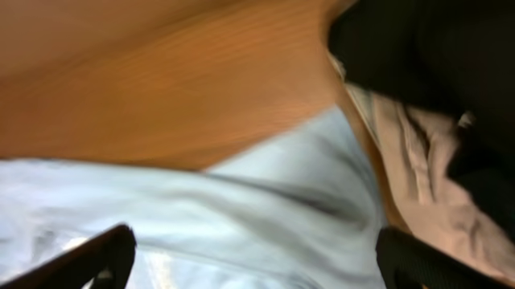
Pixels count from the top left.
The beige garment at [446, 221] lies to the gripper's right.
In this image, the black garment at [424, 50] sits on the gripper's right.
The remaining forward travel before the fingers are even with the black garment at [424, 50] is sixty-seven millimetres.
